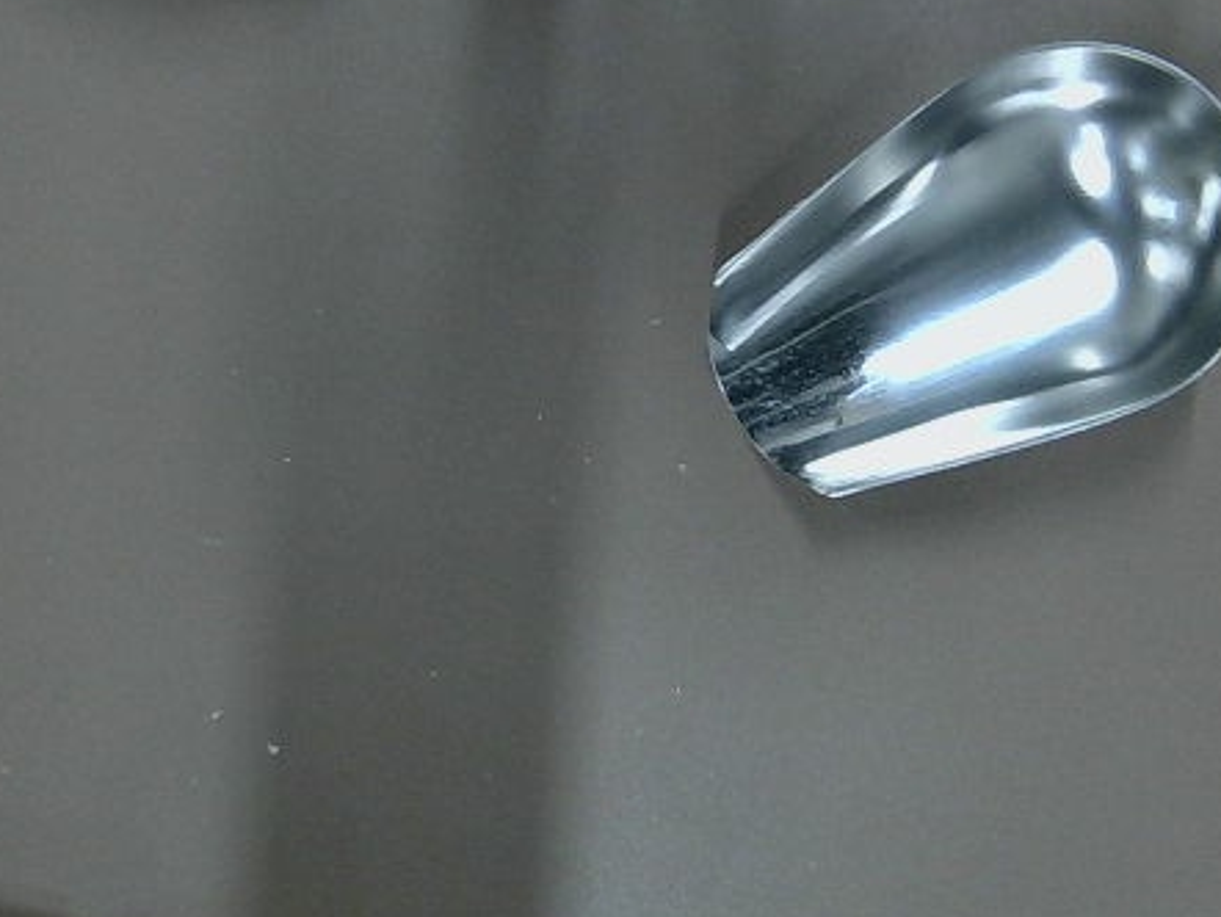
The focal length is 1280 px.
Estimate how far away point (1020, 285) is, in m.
0.345
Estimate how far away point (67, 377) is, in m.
0.377
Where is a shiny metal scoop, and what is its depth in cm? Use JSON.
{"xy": [1040, 255], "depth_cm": 34.4}
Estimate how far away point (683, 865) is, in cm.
36.2
